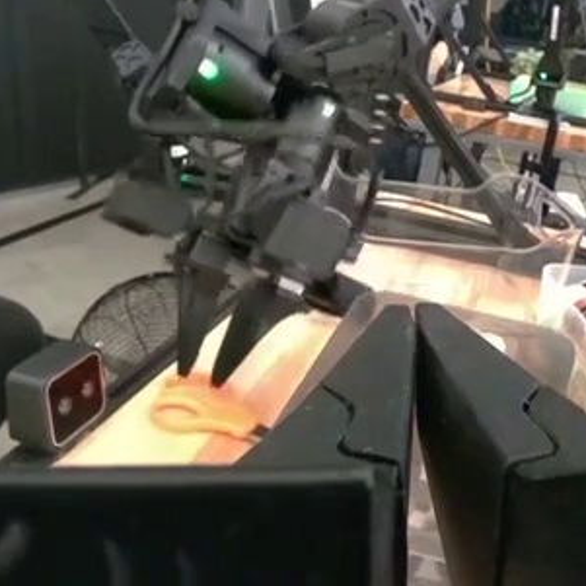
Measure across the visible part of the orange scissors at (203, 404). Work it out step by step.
Real span ≈ 6.3 cm
Edges: (155, 399), (252, 410)
Span in the image = √((252 - 155)² + (410 - 399)²) = 98 px
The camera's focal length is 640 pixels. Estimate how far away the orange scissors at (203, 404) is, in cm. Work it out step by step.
Distance from the camera = focal length × real span / span in the image = 640 × 6.3 / 98 = 41.1 cm
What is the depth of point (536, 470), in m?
0.057
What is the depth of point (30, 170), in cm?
293.5
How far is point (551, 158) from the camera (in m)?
1.631
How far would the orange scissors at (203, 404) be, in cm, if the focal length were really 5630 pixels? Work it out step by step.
Distance from the camera = focal length × real span / span in the image = 5630 × 6.3 / 98 = 361.9 cm
